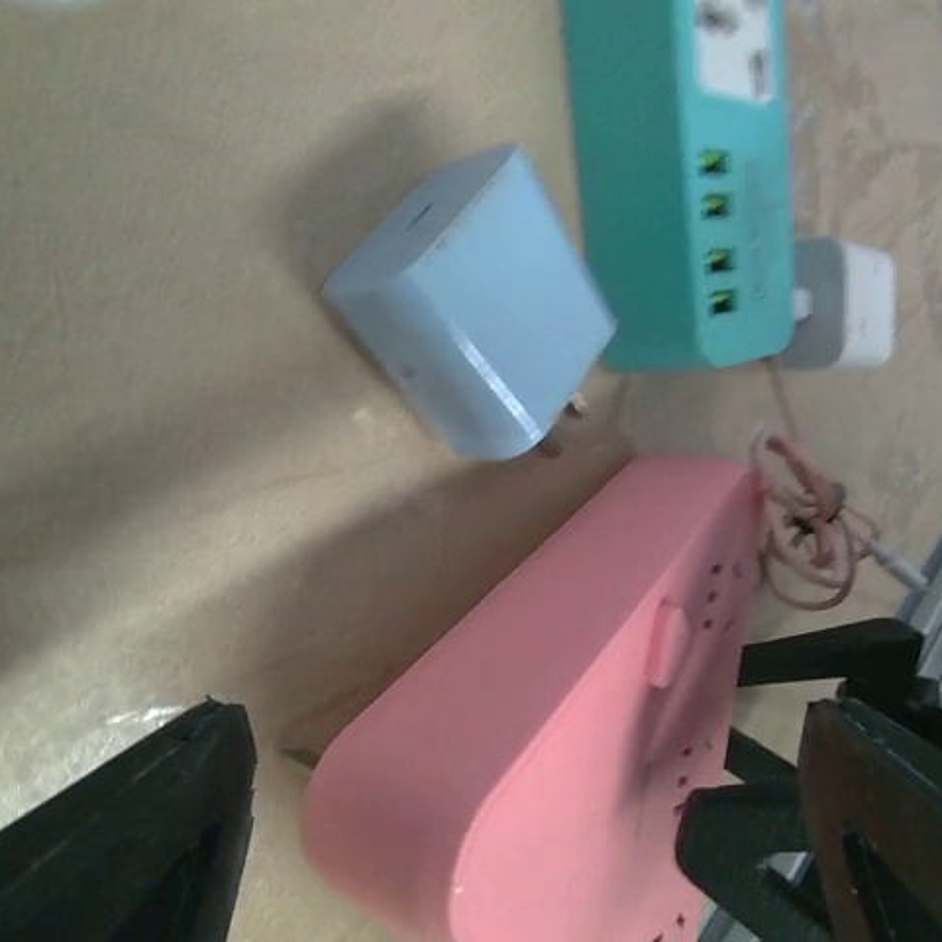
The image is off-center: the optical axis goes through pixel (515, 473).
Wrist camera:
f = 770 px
Input: What translation, in cm, carries the fingertip point onto the white adapter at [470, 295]? Express it along the camera axes: x right, y down, z forward.
Output: (-0.9, -6.4, 3.6)
Input: Could you work out the 3D offset from the gripper's fingertips to the teal power strip? Three numbers please, in cm, along the camera axes: x right, y down, z forward.
Output: (3.3, -11.9, 6.9)
